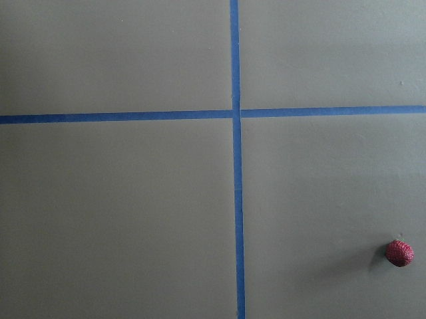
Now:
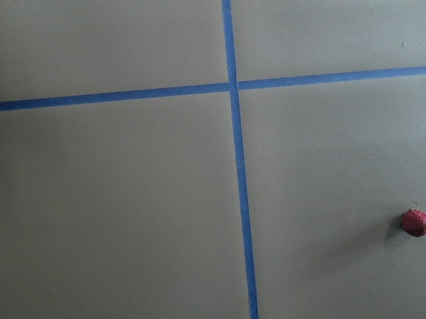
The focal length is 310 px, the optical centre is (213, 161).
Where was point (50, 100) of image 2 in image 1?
[66, 116]
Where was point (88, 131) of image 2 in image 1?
[99, 147]
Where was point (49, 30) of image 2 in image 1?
[69, 51]
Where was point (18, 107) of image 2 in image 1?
[36, 121]
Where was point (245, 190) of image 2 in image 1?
[241, 211]
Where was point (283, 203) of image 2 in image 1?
[275, 225]
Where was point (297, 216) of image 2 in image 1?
[287, 238]
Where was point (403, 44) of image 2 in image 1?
[401, 83]
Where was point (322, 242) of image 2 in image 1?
[309, 264]
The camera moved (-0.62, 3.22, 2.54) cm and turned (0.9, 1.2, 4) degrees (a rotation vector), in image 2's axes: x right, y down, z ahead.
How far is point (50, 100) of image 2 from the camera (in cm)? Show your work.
In image 1: (66, 116)
Lens distortion: small
With the camera's turn undone = (66, 116) rotated by (-0.9, -1.2, -4) degrees = (56, 131)
Parallax in y = 131 - 100 = 31 px
Pixels from centre = 131 - 161 = -30 px
Depth = (focal length * move down - pixels from centre * move ahead) / parallax = (310 * 3.22 - (-30) * 2.54) / 31 = (998.2 - (-76.2)) / 31 = 1074.4 / 31 = 34.7 cm
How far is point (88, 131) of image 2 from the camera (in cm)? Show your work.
In image 1: (99, 147)
Lens distortion: small
With the camera's turn undone = (99, 147) rotated by (-0.9, -1.2, -4) degrees = (91, 160)
Parallax in y = 160 - 131 = 29 px
Pixels from centre = 160 - 161 = -1 px
Depth = (focal length * move down - pixels from centre * move ahead) / parallax = (310 * 3.22 - (-1) * 2.54) / 29 = (998.2 - (-2.54)) / 29 = 1000.74 / 29 = 34.5 cm
